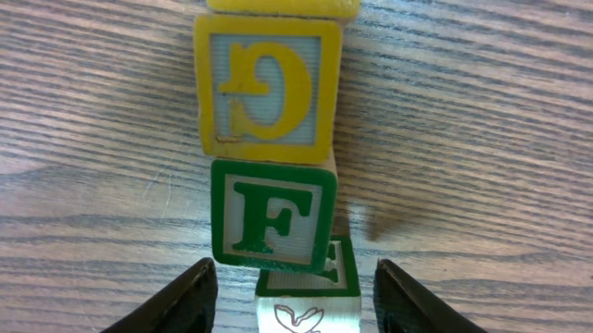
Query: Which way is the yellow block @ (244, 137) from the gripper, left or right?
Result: left
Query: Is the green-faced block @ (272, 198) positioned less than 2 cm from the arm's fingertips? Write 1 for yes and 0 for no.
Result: 0
